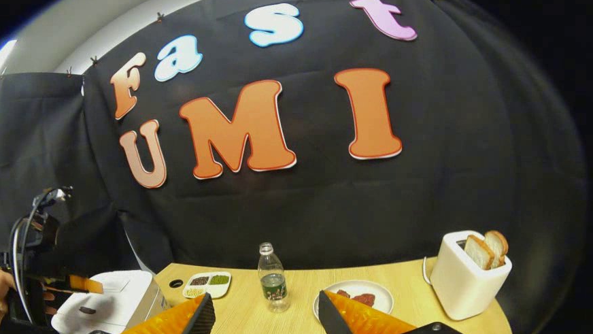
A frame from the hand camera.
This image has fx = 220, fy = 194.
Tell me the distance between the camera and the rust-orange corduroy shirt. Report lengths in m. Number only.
not in view
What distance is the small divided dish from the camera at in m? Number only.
0.583
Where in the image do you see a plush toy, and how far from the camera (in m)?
not visible
